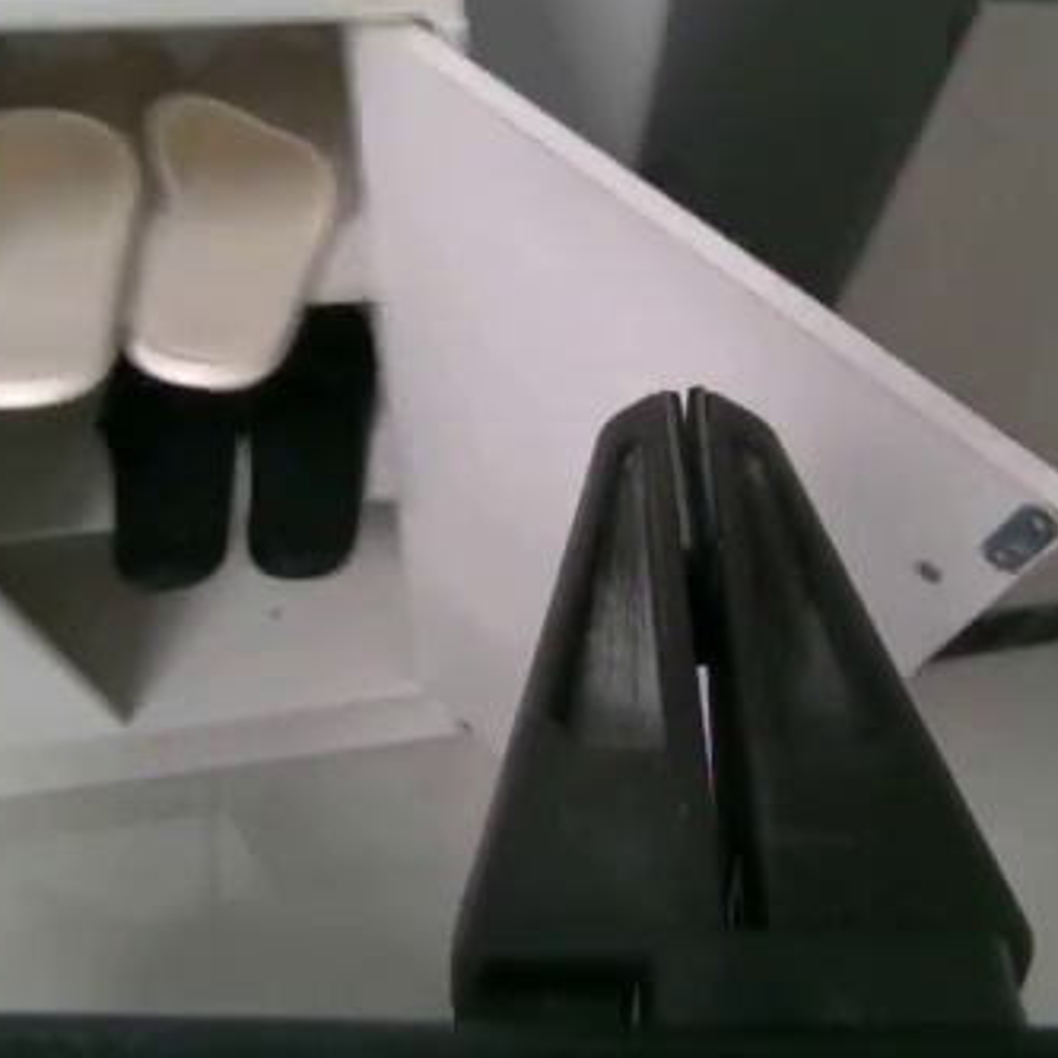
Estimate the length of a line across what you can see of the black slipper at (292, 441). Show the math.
True size ≈ 8.4 cm
Edge pixels: (252, 441), (366, 441)
Size in pixels = 366 - 252 = 114 px
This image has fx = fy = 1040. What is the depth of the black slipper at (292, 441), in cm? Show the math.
Depth = focal length * true size / size in pixels = 1040 * 8.4 / 114 = 76.6 cm
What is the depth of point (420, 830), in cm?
108.5
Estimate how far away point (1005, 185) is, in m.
0.48
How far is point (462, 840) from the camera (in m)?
1.08
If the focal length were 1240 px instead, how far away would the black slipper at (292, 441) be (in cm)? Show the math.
Depth = focal length * true size / size in pixels = 1240 * 8.4 / 114 = 91.4 cm
